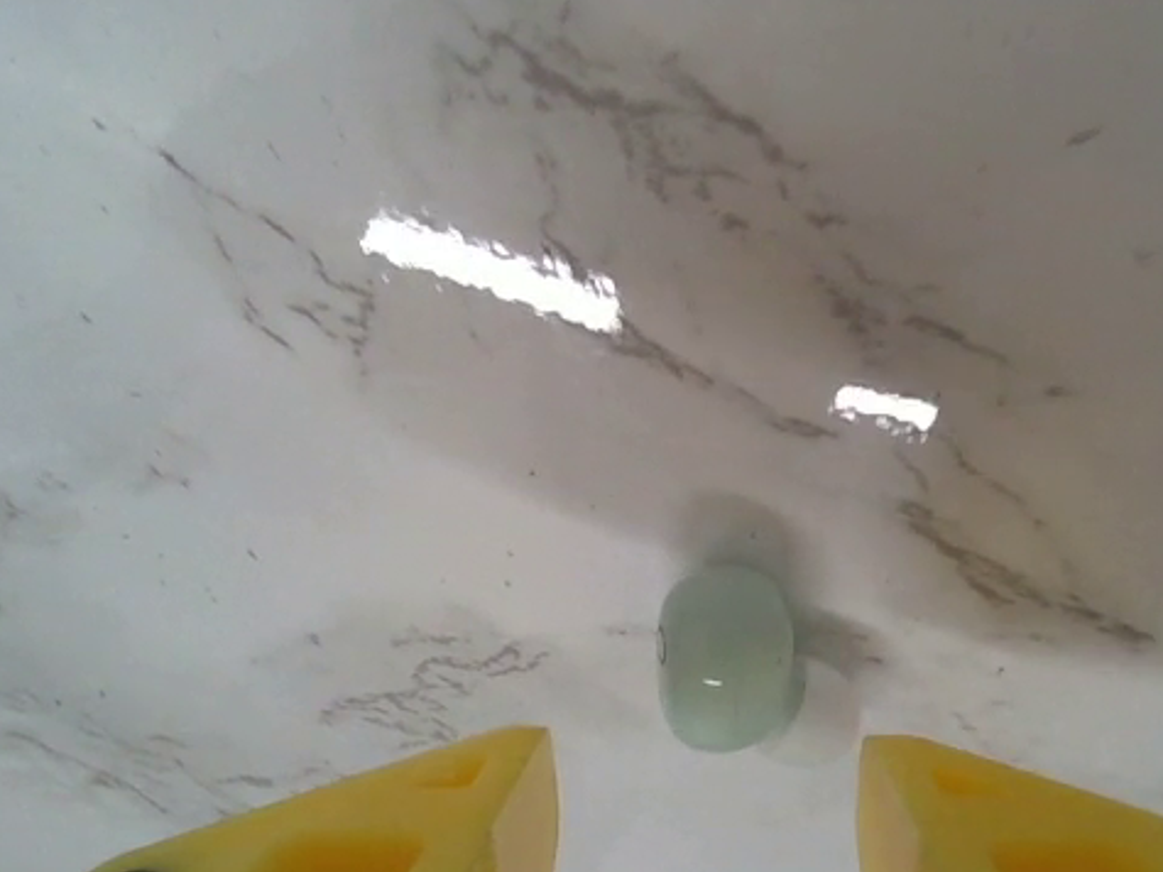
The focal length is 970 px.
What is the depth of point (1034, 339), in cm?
8.6
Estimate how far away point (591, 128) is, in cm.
8.6
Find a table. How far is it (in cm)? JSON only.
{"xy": [1022, 177], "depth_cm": 7.9}
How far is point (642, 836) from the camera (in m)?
0.137
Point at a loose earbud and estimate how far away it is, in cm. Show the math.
Pixel: (728, 657)
Edge pixels: (724, 564), (736, 750)
Size in pixels = sqrt((736 - 724)^2 + (750 - 564)^2) = 186 px
Actual size ≈ 2.0 cm
Depth = focal length * actual size / size in pixels = 970 * 2.0 / 186 = 10.4 cm
